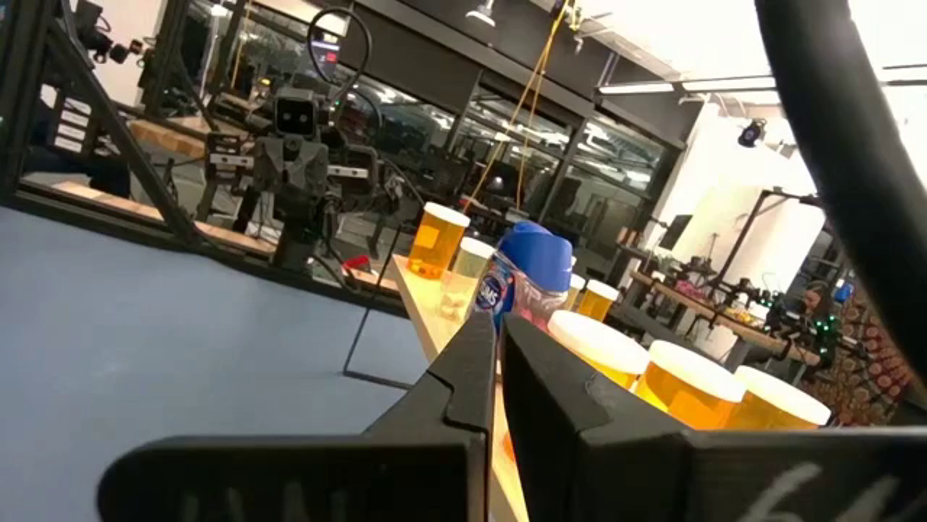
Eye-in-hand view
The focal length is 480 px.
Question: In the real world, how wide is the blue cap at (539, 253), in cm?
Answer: 4.4 cm, roughly.

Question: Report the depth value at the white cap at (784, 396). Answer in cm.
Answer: Looks like 25.7 cm.

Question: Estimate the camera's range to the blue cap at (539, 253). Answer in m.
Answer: 0.290 m or so.

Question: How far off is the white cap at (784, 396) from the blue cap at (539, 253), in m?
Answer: It comes to 0.155 m.

